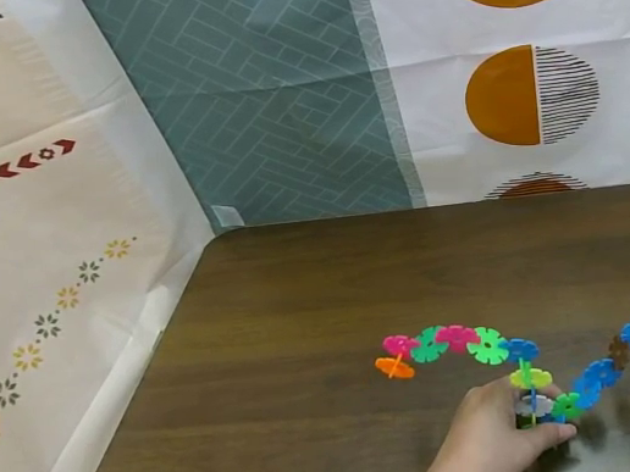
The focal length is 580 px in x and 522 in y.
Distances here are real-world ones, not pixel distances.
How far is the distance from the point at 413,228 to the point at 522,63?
0.282 m

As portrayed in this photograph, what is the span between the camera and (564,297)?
0.598 meters

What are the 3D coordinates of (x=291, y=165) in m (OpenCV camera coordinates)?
(-0.028, -0.097, 0.737)

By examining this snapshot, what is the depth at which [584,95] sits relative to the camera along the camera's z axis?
58.6 cm

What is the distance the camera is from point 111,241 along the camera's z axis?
0.750 metres

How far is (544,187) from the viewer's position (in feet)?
2.309

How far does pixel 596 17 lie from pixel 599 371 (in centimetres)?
38.0

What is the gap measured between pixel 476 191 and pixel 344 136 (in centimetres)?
19.2

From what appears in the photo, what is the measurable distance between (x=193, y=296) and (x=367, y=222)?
0.235 metres

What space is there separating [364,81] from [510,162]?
21.4 centimetres

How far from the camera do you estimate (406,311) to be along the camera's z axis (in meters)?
0.665

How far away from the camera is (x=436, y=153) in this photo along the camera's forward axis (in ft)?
2.230

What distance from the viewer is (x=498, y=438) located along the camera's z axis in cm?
43.4

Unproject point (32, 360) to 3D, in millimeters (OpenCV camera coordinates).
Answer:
(-256, 124, 656)

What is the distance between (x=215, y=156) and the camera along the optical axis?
74.6 centimetres

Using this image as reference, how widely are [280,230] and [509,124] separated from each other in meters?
0.359

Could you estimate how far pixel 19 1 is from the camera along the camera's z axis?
1.855ft

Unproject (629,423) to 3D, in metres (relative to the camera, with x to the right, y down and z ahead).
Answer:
(0.273, 0.187, 0.486)
